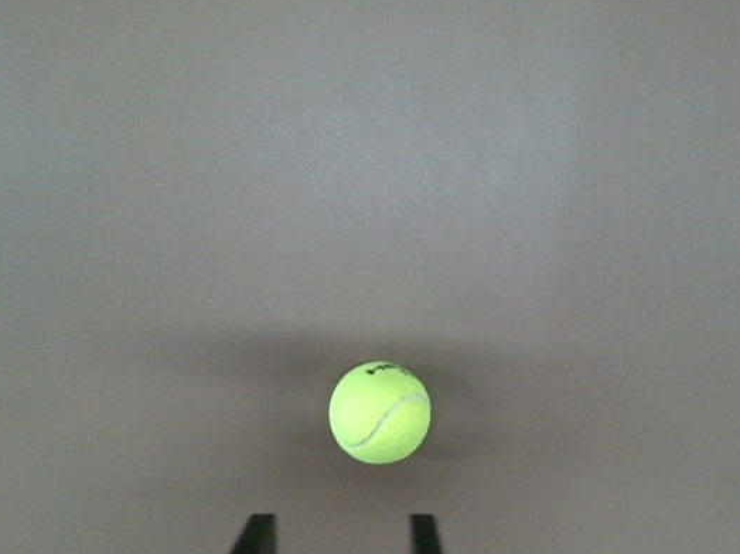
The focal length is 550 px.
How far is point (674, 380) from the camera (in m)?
0.378
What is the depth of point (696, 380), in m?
0.378
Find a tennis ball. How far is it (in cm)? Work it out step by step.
Location: (378, 402)
Endpoints: (380, 362), (380, 462)
Size in pixels = 462 − 362 = 100 px
True size ≈ 6.6 cm
Distance = focal length × true size ÷ size in pixels = 550 × 6.6 ÷ 100 = 36.3 cm
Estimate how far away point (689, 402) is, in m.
0.381
